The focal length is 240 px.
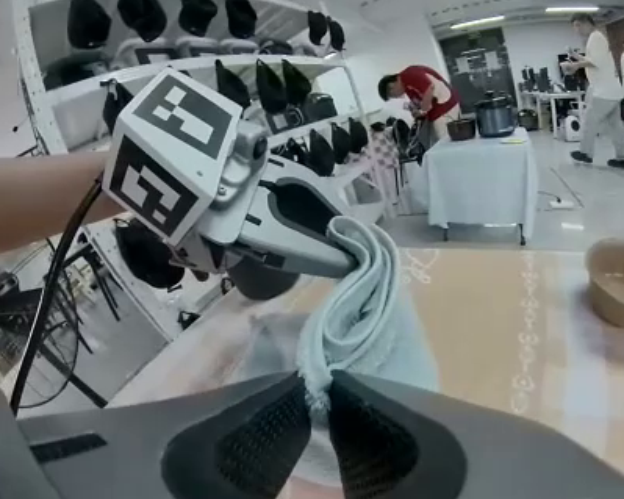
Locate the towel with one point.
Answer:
(357, 290)

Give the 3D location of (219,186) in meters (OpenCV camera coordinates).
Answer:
(-0.058, -0.040, 0.142)

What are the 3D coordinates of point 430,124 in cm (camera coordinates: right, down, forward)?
(120.6, -129.4, 208.3)

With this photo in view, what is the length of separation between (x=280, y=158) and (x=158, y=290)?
2.434 feet

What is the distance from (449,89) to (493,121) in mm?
949

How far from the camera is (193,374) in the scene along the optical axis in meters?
0.31

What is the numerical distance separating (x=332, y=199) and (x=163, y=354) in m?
0.41

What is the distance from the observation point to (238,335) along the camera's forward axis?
0.35 m

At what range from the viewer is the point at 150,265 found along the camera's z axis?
0.63 metres

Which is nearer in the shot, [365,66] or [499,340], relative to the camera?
[499,340]

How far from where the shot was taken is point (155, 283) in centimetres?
67.4

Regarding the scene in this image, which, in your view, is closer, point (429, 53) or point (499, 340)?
point (499, 340)

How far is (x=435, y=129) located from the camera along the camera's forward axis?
2.09m

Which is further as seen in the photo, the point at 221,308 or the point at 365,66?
the point at 365,66

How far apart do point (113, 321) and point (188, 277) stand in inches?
81.77

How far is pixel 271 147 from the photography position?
108.9 cm

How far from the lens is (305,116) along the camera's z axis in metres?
1.46

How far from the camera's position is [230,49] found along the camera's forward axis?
41.75 inches
